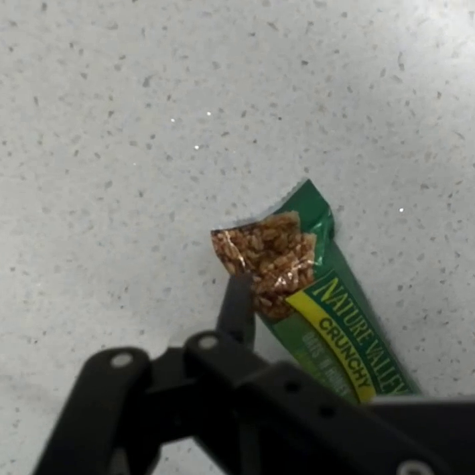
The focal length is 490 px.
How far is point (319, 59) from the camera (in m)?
0.196
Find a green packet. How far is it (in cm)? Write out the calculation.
Pixel: (311, 303)
Endpoints: (274, 334), (360, 288)
Span in pixels = √((360 - 274)² + (334 - 288)²) = 98 px
True span ≈ 4.0 cm
Depth = focal length · true span / span in pixels = 490 · 4.0 / 98 = 20.0 cm
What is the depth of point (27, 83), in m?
0.200
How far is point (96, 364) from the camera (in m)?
0.105
